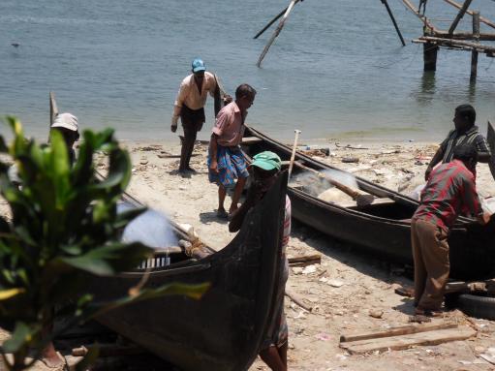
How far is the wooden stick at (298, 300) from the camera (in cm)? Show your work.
Edge pixels: (284, 293), (311, 311)
Real size ≈ 25.6 cm
Apparent size = √((311 - 284)² + (311 - 293)²) = 32 px
Focal length ≈ 790 px
Distance from the camera = focal length · real size / apparent size = 790 · 25.6 / 32 = 632.0 cm
